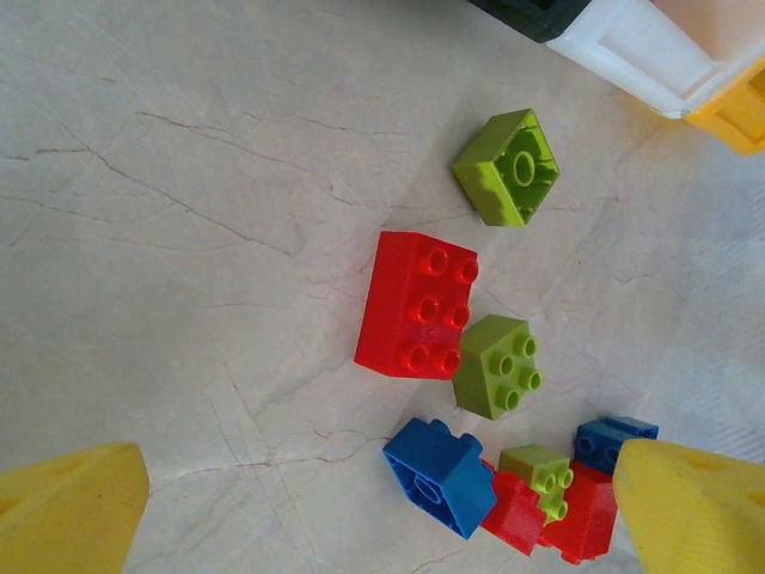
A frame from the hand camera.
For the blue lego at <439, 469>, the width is 4 cm.
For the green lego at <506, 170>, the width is 4 cm.
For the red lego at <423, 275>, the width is 4 cm.
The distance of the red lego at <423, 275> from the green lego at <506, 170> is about 6 cm.
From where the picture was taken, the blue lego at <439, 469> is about 16 cm away.
